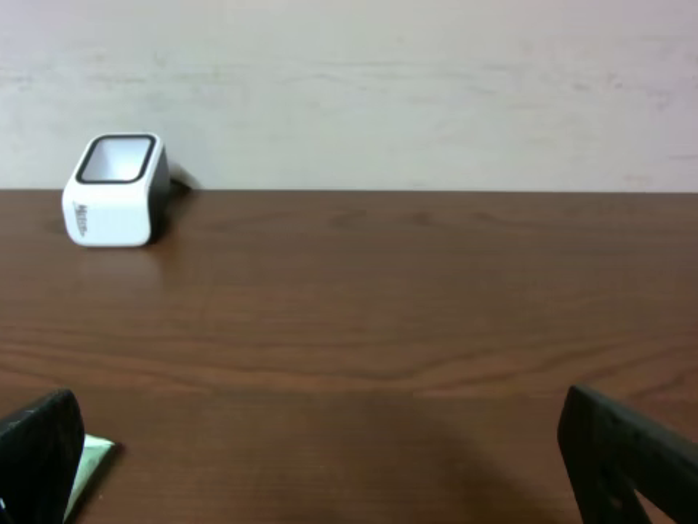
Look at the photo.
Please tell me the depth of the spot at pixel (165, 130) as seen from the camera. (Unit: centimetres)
The spot at pixel (165, 130) sits about 57.0 centimetres away.

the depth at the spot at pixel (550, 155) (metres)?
The spot at pixel (550, 155) sits about 0.606 metres away.

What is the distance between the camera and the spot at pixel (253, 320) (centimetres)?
Looks like 38.2 centimetres.

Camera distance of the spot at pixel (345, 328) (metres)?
Close to 0.379 metres.

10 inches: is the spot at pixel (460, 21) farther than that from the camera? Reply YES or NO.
YES

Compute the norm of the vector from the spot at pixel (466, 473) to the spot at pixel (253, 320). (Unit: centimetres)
It's about 19.5 centimetres.

